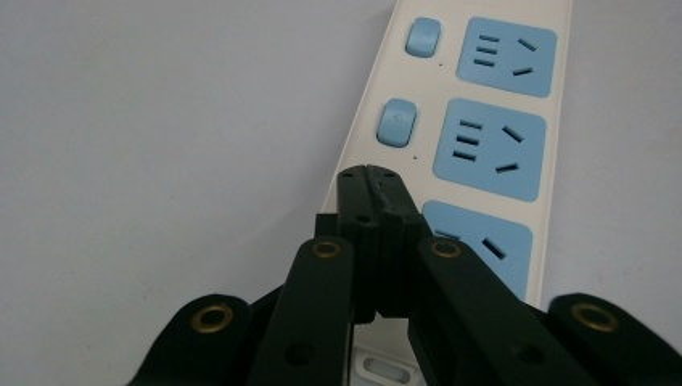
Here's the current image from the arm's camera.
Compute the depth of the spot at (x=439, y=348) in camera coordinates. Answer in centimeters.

6.8

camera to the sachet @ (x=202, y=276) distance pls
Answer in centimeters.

No sachet in view

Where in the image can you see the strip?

(x=483, y=121)

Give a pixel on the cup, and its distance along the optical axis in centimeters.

Not in frame

